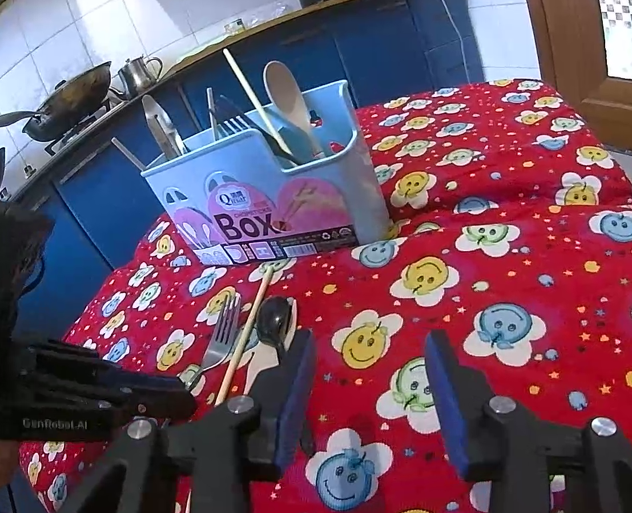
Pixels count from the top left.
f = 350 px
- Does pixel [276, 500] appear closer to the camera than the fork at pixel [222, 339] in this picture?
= yes
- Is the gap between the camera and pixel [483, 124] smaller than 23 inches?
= yes
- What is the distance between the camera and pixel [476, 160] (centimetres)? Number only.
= 26.3
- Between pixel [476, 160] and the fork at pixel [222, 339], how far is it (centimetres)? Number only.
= 24.5
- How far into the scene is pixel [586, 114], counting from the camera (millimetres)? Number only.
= 1020
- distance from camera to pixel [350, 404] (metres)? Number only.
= 0.156
